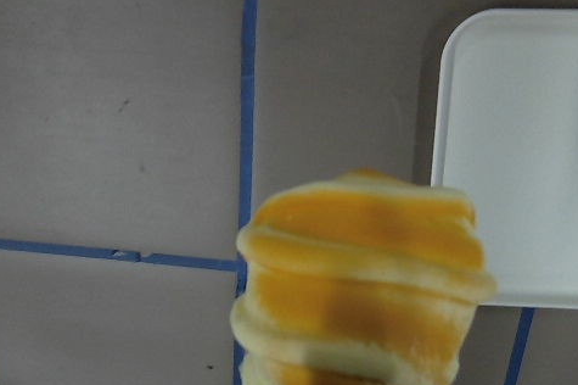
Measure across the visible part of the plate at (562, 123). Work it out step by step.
Actual size ≈ 22.4 cm
Opposite edges: (559, 10), (559, 306)
Size in pixels = 306 - 10 = 296 px
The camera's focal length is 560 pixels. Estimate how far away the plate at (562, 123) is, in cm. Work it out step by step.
Distance from the camera = focal length × actual size / size in pixels = 560 × 22.4 / 296 = 42.4 cm
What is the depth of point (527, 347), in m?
0.476
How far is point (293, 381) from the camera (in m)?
0.144
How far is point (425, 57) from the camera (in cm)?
39.9
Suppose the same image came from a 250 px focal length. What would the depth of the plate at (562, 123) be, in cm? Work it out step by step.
Distance from the camera = focal length × actual size / size in pixels = 250 × 22.4 / 296 = 18.9 cm
